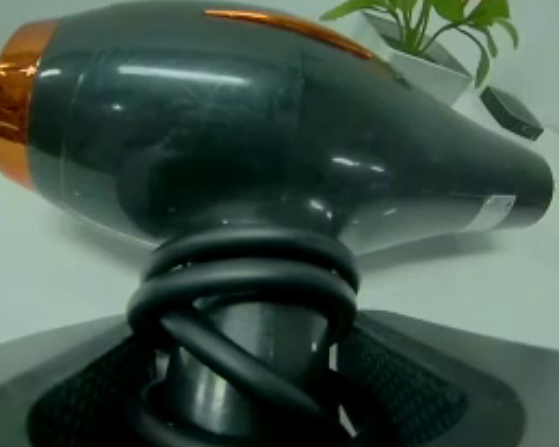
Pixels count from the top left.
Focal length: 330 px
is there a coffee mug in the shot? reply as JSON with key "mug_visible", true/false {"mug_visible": false}
Is the hair dryer seen at (250, 142) more distant from the camera than 5 inches? No.
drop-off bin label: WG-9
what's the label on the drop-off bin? WG-9
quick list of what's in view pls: A dark hair dryer with orange trim and a wrapped black cord, a green plant in a white pot, a small dark object, and the gripper's jaws.
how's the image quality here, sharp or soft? It's a bit soft and low-res, with bright glare spots on the shiny surfaces.
What's the camera's distance to the spot at pixel (315, 287) (inches)? 3.1 inches.
What's the range from the camera to the spot at pixel (352, 81) (inches)? 3.1 inches.
